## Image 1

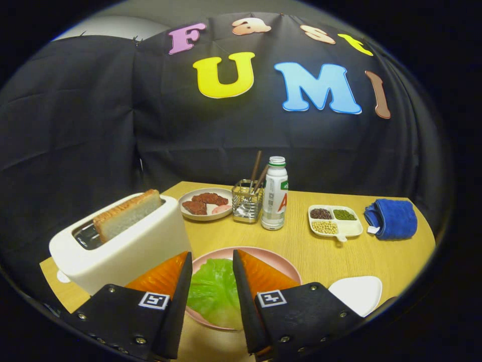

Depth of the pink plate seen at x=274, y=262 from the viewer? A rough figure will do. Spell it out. Twenty-seven centimetres
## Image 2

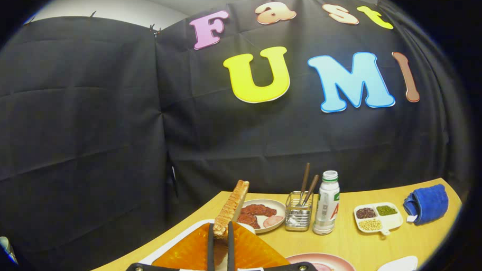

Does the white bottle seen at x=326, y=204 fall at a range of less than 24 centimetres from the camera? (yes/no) No
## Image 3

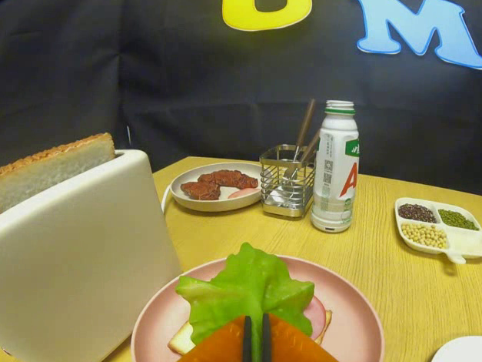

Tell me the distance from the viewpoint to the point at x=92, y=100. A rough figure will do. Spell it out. Seventy-seven centimetres
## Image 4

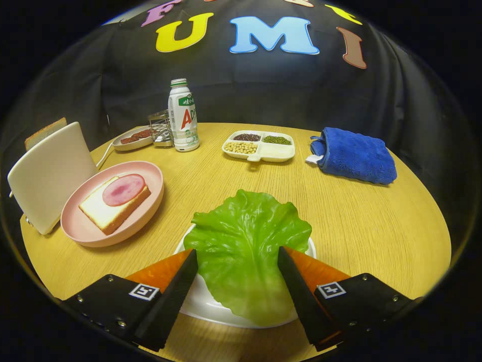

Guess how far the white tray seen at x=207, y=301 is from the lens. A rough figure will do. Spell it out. Eleven centimetres
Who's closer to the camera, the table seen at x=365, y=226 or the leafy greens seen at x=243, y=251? The leafy greens
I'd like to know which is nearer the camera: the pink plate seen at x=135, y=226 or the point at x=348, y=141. The pink plate seen at x=135, y=226
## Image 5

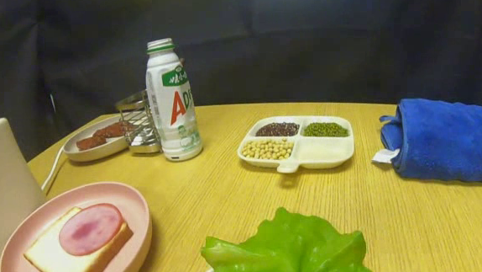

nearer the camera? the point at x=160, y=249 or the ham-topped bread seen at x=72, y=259 The ham-topped bread seen at x=72, y=259
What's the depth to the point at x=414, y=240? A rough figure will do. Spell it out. Twenty centimetres
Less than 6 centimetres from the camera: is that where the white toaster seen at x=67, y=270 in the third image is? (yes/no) No
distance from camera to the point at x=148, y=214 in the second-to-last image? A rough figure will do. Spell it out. Eighteen centimetres
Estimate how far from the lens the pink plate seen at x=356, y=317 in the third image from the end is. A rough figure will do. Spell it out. Seventeen centimetres
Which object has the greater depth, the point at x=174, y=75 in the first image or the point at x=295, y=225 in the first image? The point at x=174, y=75 in the first image
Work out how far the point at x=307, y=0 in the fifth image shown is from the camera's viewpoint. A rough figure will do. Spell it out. Fifty-eight centimetres
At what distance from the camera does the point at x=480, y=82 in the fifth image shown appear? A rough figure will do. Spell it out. Fifty-three centimetres
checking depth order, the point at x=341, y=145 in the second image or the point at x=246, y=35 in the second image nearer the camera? The point at x=341, y=145 in the second image
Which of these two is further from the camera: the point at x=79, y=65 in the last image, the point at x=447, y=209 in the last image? The point at x=79, y=65 in the last image
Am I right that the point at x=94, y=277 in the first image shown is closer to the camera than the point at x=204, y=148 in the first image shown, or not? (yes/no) Yes
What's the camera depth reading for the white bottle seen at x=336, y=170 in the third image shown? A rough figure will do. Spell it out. Thirty-one centimetres
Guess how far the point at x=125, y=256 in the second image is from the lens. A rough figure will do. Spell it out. Twenty-nine centimetres
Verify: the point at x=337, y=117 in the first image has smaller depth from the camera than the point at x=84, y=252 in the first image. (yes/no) No
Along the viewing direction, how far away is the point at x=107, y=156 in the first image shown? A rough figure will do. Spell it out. Sixty-six centimetres
